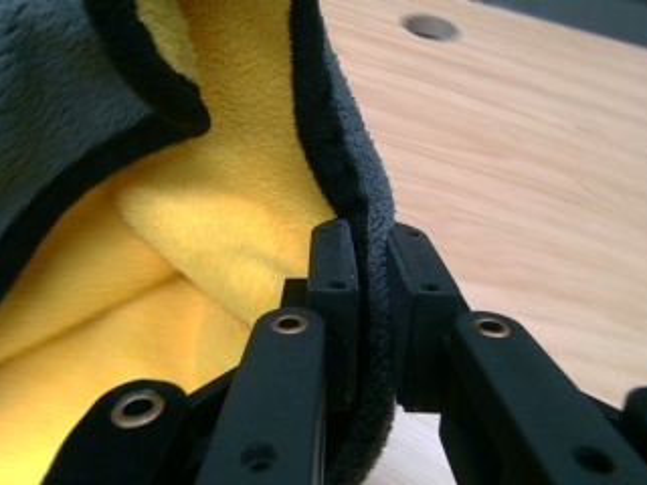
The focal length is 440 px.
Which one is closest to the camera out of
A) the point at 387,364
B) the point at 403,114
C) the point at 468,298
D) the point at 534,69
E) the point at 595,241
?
the point at 387,364

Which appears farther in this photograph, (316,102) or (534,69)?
(534,69)

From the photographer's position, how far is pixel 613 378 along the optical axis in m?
0.177

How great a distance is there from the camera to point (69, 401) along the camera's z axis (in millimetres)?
140

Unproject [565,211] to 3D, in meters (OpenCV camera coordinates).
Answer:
(0.134, -0.017, 0.240)

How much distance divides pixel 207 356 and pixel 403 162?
15.9 cm

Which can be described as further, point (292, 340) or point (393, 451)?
point (393, 451)

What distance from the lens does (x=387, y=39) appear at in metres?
0.355

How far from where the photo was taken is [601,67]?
0.358 m

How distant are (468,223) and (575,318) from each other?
0.067m

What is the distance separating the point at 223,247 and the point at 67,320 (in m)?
0.059

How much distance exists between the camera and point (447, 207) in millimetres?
234

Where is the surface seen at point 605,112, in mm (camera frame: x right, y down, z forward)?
(204, -94, 313)

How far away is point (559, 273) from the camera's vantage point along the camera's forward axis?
0.211 m

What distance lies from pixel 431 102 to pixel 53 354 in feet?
0.858

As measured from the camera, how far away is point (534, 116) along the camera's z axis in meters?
0.301

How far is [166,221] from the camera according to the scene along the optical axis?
0.151m
